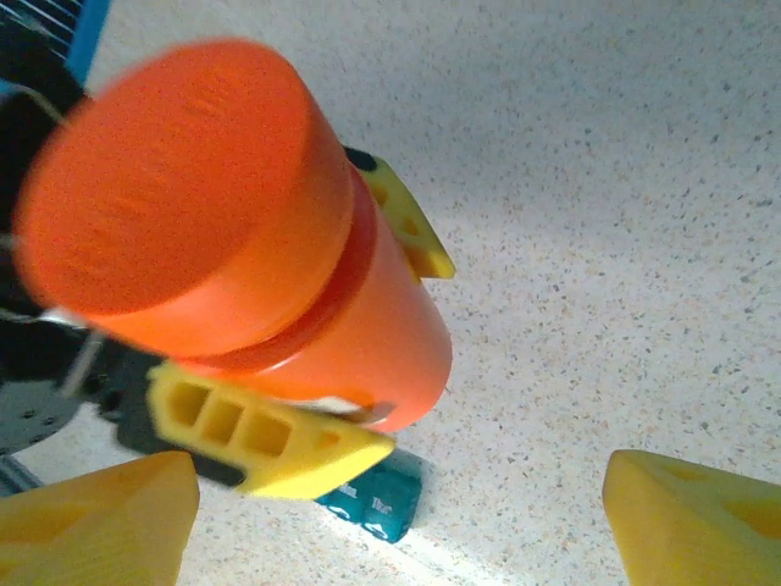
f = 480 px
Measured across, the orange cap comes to 0.046 meters.
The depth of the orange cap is 0.064 meters.
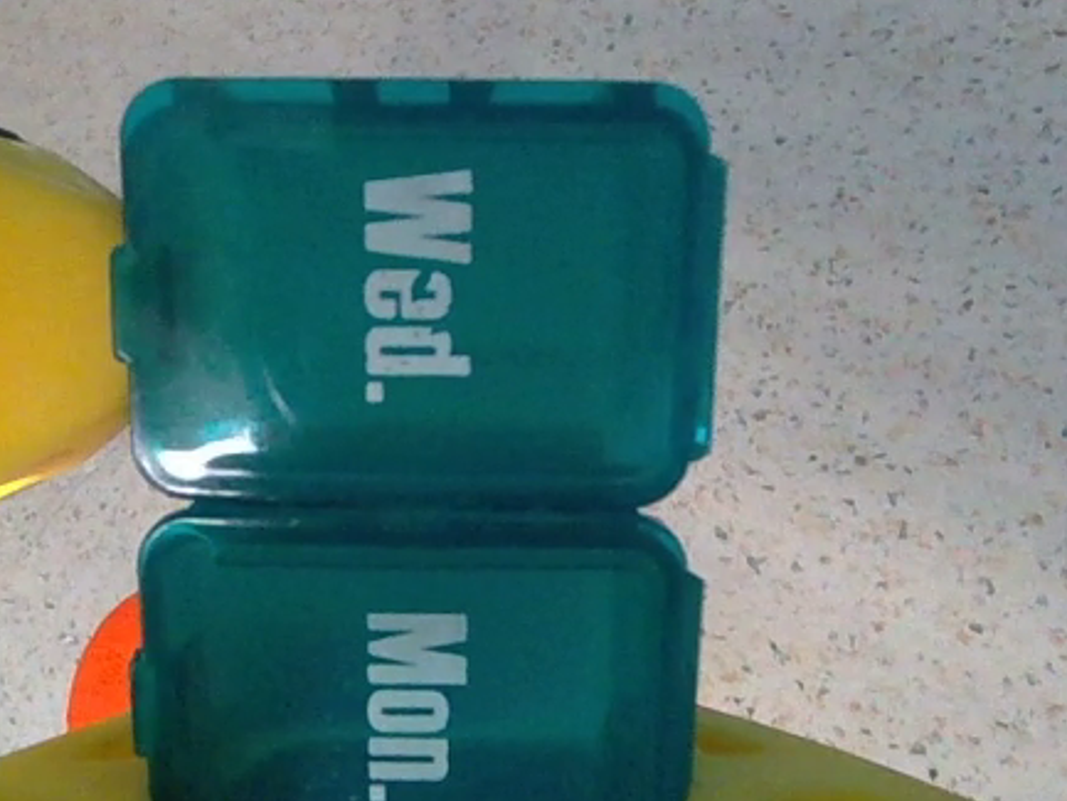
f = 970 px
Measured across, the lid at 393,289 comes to 0.029 meters.
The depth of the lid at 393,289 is 0.065 meters.
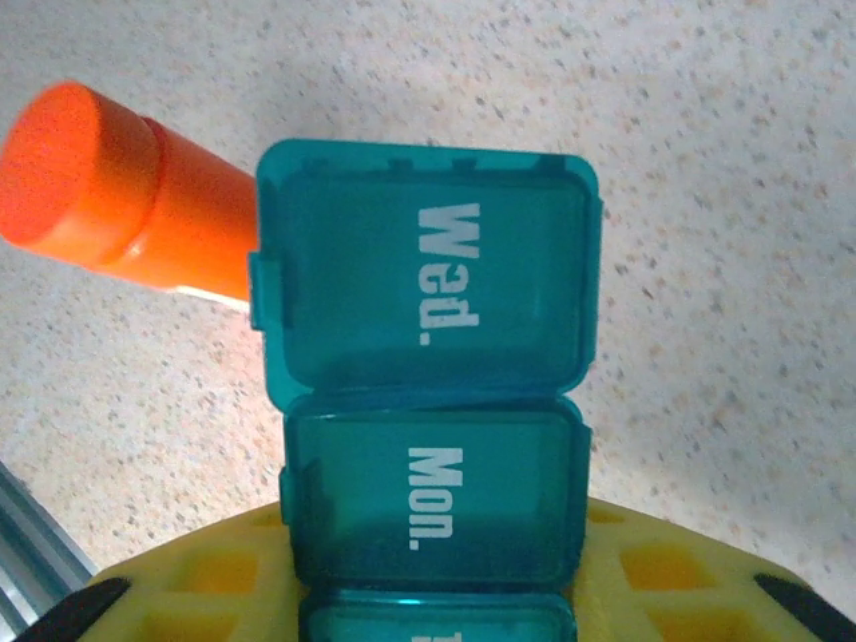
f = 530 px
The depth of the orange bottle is 0.146 meters.
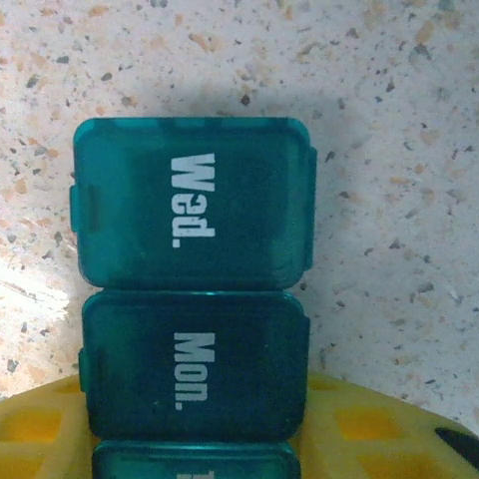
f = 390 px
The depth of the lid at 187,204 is 0.067 meters.
